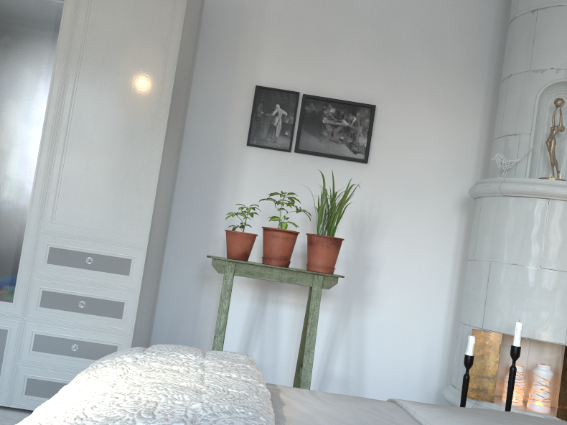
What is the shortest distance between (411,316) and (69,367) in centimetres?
184

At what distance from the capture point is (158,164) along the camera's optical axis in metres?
2.79

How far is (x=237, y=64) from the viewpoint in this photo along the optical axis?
3583 millimetres

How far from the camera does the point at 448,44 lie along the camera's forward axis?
12.0ft

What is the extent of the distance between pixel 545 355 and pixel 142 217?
198 centimetres

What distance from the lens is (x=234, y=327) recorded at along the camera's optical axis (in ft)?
11.5

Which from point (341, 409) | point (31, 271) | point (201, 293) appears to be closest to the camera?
point (341, 409)

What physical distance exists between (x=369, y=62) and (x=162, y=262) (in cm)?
161

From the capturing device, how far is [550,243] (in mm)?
2859

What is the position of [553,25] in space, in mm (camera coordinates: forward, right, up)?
(3018, 1267, 877)

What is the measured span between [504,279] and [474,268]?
20 cm

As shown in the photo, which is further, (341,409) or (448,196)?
(448,196)

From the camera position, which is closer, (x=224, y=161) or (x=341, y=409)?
(x=341, y=409)

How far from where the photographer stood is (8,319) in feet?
8.94

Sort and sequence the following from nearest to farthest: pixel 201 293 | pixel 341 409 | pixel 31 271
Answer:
pixel 341 409 → pixel 31 271 → pixel 201 293

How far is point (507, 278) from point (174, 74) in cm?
177

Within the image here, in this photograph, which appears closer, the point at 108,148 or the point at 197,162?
the point at 108,148

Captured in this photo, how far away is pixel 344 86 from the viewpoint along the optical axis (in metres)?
3.61

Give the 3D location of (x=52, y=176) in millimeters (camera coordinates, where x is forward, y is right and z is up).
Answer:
(2761, -1013, 156)

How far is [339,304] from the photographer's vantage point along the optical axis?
355 cm

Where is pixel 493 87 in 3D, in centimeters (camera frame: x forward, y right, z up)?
(366, 120, 71)

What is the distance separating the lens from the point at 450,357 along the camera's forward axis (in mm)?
3572

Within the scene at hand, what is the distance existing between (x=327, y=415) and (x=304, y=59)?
105 inches
